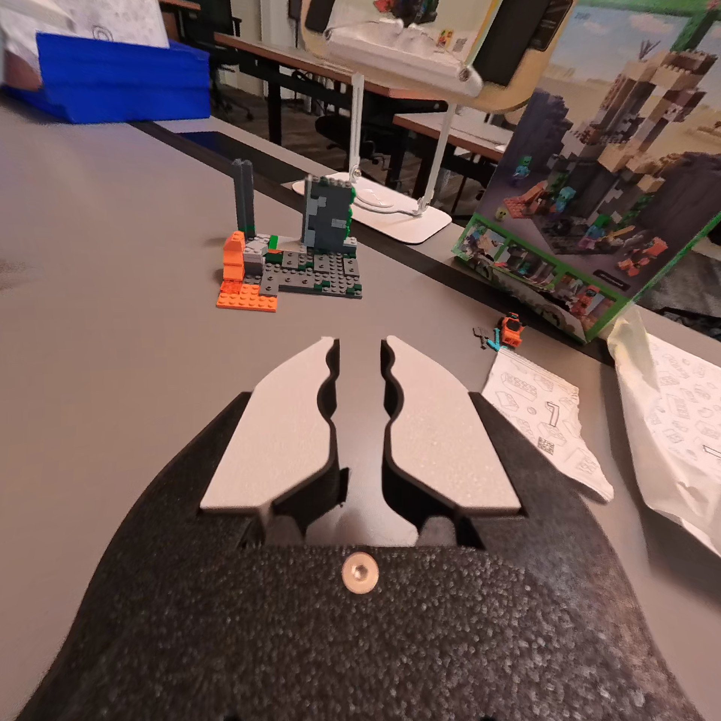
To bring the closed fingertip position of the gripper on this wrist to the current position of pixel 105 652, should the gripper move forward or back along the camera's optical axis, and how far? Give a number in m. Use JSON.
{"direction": "back", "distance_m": 0.100}

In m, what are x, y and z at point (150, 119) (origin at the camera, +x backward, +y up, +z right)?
(-0.557, 0.443, -0.386)

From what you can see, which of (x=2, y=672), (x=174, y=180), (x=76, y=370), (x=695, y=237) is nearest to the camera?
(x=2, y=672)

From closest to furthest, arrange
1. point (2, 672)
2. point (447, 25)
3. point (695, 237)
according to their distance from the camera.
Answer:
1. point (2, 672)
2. point (695, 237)
3. point (447, 25)

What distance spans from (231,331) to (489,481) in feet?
0.726

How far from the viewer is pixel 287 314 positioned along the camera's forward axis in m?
0.267

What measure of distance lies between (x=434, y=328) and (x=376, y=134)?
1.844 metres

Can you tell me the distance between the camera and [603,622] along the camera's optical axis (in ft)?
0.155

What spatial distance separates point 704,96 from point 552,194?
10.4cm

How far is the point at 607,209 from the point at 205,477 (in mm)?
369

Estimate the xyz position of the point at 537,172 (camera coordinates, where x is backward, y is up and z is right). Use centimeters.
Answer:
(-30.8, 19.1, 18.0)

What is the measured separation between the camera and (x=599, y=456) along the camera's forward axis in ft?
0.735

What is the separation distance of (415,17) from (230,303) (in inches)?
14.90

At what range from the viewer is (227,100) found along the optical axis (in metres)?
3.513

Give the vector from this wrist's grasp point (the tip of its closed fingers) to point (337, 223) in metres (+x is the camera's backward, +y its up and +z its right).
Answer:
(-0.182, 0.139, -0.025)

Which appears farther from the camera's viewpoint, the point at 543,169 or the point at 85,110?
the point at 85,110

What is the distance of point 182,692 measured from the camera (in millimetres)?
38

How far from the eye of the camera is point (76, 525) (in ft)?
0.454

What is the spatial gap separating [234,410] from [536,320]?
34.7 cm

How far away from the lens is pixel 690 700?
0.138 metres

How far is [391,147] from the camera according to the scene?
179.7 cm

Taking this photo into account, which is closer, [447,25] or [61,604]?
[61,604]

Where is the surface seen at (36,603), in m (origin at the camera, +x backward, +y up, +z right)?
(-0.119, -0.096, -0.128)

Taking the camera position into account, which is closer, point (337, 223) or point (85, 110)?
point (337, 223)

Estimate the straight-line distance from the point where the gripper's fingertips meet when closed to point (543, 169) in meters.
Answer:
0.304

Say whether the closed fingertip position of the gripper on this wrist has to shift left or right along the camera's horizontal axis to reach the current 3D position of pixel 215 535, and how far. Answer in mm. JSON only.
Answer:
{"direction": "left", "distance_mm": 28}

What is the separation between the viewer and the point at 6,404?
16.9 cm
